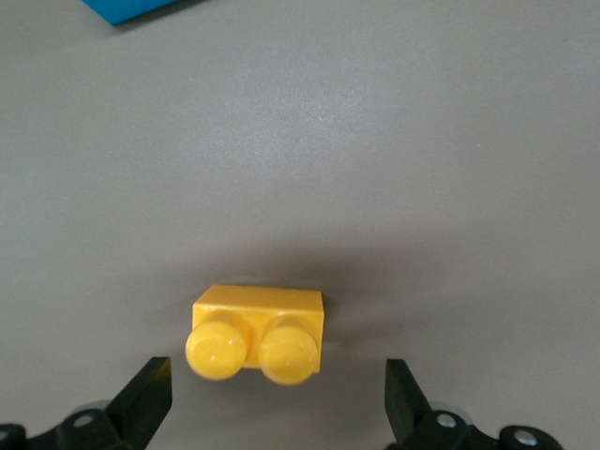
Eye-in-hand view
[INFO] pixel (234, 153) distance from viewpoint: 20 centimetres
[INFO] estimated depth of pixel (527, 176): 20 centimetres
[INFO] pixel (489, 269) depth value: 20 centimetres
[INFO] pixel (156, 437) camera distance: 21 centimetres
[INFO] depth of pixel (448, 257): 20 centimetres
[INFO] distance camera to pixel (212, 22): 19 centimetres
